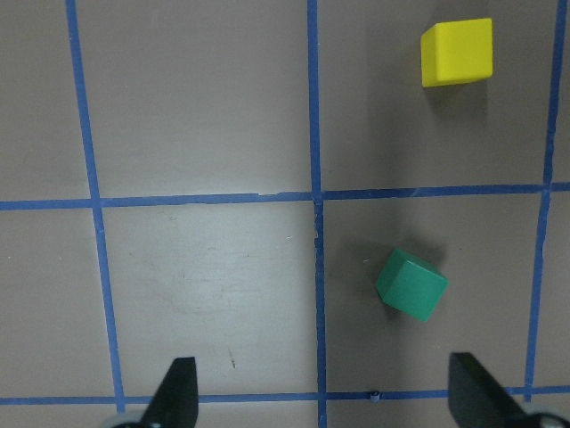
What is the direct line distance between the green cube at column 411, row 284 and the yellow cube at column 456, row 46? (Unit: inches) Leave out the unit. 8.8
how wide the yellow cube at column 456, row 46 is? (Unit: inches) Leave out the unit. 2.5
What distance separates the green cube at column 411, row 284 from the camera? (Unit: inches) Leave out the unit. 16.0
